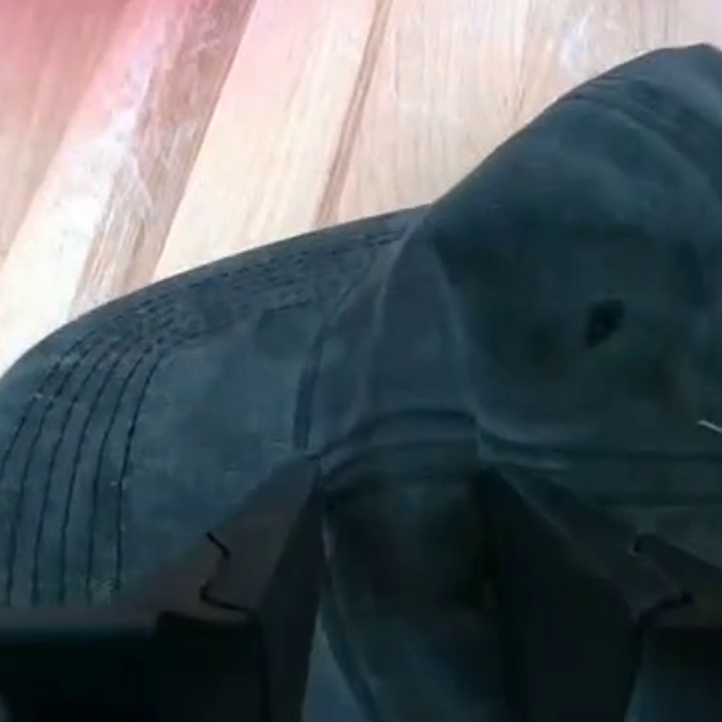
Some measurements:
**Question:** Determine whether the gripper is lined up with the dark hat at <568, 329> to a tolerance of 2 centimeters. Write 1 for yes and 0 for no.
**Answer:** 0

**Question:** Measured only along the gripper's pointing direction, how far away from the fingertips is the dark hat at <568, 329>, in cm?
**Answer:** 1.8 centimeters

